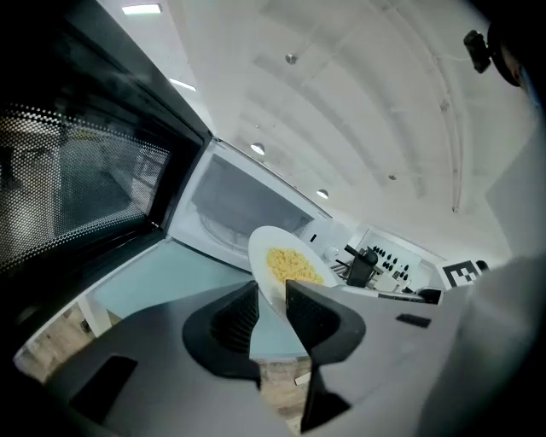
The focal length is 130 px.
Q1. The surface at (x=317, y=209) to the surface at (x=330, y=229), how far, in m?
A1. ~0.063 meters.

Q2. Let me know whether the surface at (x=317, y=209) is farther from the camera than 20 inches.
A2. Nope.

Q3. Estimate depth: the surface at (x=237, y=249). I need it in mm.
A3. ~322 millimeters.

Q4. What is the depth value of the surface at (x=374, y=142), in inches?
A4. ~97.3 inches.

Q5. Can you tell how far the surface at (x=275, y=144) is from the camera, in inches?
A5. ~183.4 inches.

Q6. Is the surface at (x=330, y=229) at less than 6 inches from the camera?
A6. Nope.

